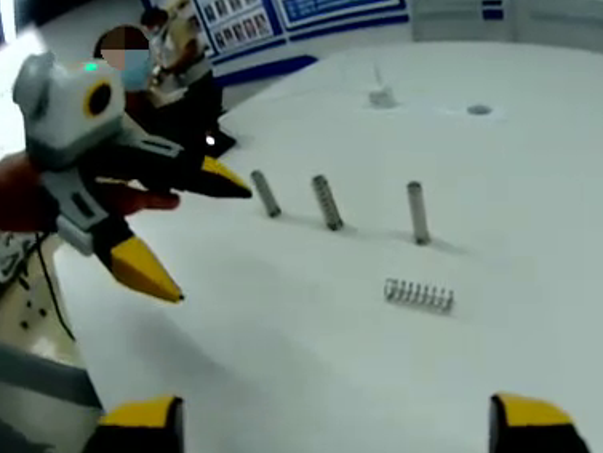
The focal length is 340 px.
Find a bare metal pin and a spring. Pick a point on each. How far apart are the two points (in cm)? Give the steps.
Bare metal pin: pixel (259, 181), depth ≈ 35.3 cm
Spring: pixel (408, 293), depth ≈ 24.9 cm
Offset in the image plane ≈ 17.3 cm
Depth offset = 35.3 - 24.9 = 10.4 cm
Distance = √(offset in the image plane² + depth offset²) = √(17.3² + 10.4²) = 20.2 cm
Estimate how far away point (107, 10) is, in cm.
280.2
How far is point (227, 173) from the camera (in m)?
0.252
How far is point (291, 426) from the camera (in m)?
0.195
